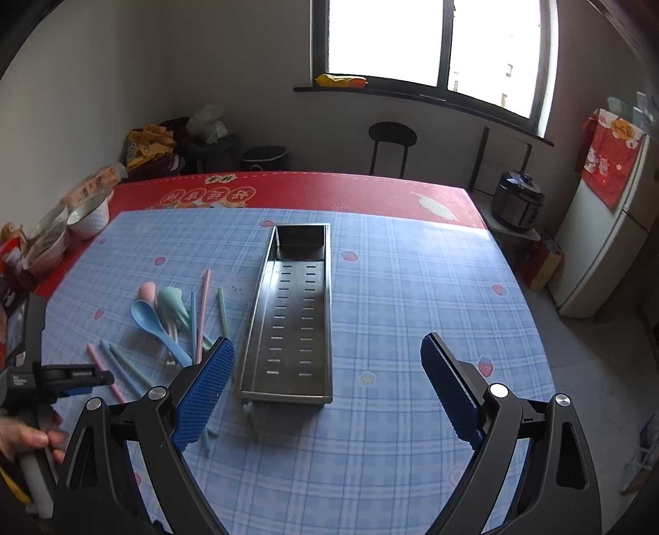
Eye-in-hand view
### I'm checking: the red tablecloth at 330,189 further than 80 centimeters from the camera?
no

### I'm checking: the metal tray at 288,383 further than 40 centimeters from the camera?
no

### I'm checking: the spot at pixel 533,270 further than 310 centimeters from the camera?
no

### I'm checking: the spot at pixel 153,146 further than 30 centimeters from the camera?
yes

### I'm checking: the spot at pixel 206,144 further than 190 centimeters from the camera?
no

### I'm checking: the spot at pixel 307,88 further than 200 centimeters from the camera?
no

